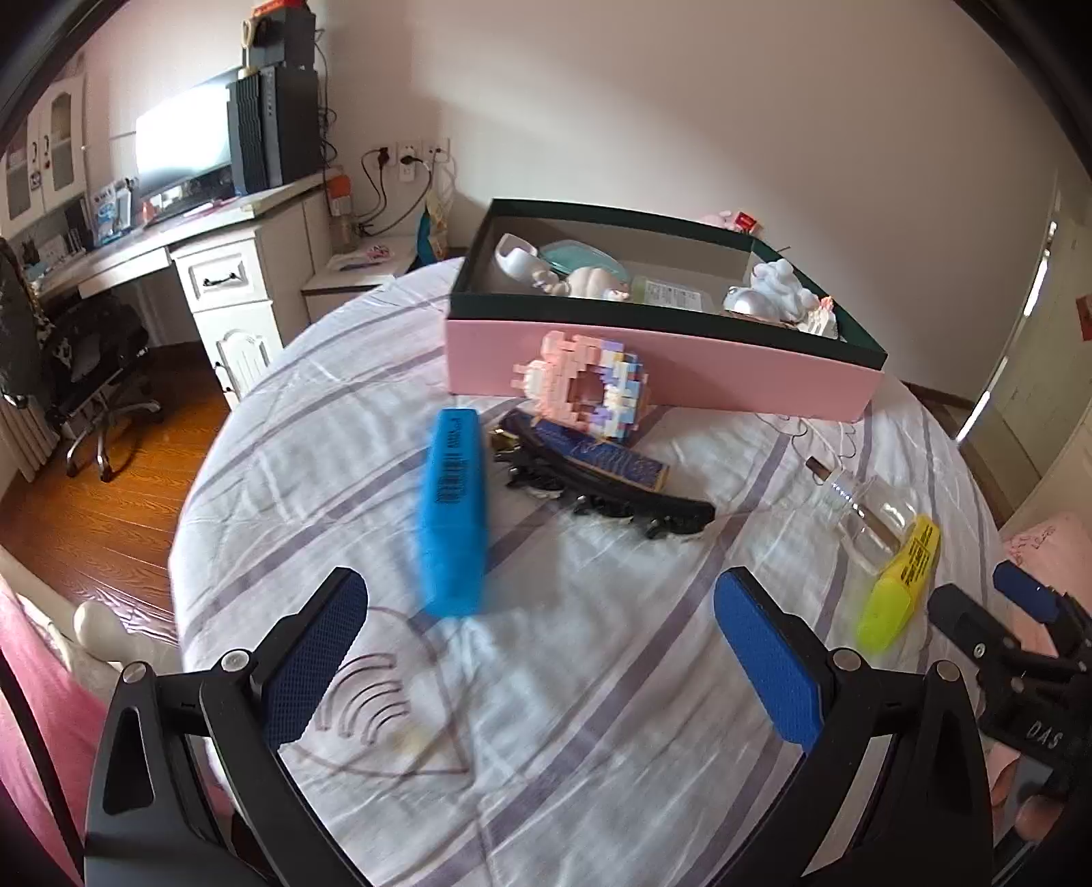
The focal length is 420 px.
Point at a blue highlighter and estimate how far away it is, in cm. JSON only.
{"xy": [452, 537], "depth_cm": 14.0}
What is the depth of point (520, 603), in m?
0.14
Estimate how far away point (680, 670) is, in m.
0.12
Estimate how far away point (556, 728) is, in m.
0.11
